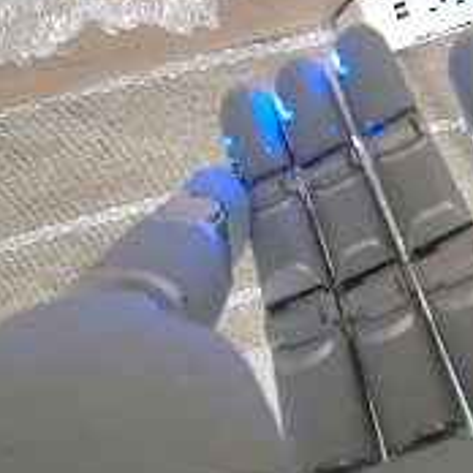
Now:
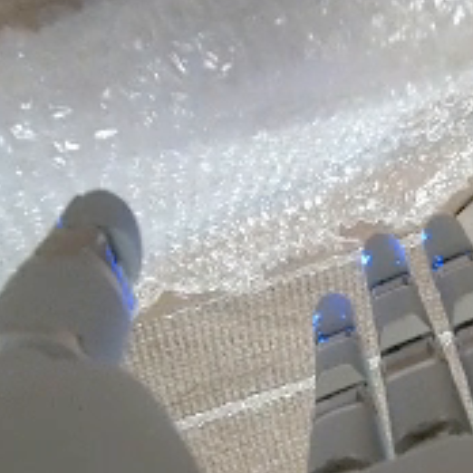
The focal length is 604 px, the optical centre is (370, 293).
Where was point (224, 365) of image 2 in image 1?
[72, 174]
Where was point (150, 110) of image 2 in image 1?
out of view
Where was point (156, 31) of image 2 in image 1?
out of view
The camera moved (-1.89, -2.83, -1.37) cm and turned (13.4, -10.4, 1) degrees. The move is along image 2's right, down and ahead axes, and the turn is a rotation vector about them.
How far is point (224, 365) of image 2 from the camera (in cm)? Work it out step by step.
Same point in image 1: (72, 174)
Lens distortion: small, but non-square pixels can throw off triangulation
Estimated depth ≈ 62.4 cm
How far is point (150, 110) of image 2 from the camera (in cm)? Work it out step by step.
Same point in image 1: out of view, so can't triangulate
Estimated depth ≈ 18.9 cm
